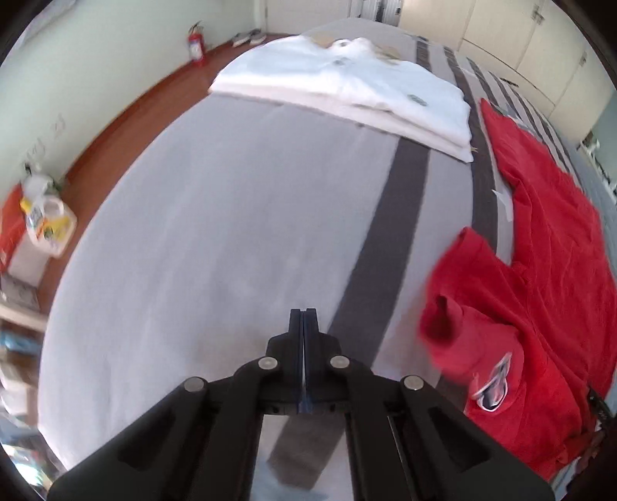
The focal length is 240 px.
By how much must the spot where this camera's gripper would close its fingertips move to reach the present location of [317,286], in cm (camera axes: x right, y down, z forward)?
(1.0, -1.2, 5.1)

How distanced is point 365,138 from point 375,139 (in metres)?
0.01

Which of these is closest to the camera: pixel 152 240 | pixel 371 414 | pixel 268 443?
pixel 371 414

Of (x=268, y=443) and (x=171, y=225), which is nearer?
(x=268, y=443)

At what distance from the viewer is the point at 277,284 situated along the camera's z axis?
180 mm

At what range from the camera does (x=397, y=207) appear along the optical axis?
0.22m

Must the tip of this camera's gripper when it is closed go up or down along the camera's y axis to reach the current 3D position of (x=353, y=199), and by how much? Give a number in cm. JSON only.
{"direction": "up", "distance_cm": 8.9}

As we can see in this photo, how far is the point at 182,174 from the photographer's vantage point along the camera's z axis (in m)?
0.21

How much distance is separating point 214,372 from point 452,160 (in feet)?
1.15

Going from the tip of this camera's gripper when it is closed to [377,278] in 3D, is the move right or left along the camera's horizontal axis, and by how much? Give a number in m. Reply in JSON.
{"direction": "right", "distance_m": 0.060}

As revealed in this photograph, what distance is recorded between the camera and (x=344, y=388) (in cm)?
6.9

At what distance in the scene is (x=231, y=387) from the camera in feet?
0.21

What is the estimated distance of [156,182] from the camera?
20.8 centimetres

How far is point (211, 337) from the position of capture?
160 mm

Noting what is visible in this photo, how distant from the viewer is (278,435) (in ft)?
0.44

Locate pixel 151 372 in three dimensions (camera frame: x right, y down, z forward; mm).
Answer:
(-123, 93, 144)

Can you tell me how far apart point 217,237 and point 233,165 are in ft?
0.27

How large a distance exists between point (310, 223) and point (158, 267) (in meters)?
0.14

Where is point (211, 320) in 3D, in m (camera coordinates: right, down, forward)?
(-0.071, 0.048, 0.165)

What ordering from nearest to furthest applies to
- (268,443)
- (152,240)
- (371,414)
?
(371,414)
(268,443)
(152,240)

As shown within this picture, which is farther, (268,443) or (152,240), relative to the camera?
(152,240)

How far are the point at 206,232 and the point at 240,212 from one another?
34 millimetres

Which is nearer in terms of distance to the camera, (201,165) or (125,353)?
(125,353)

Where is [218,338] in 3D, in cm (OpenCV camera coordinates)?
(-6.4, 6.1, 16.0)

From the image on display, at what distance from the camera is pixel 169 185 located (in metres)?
0.21

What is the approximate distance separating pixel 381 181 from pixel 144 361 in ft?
0.91

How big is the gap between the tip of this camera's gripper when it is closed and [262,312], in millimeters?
51
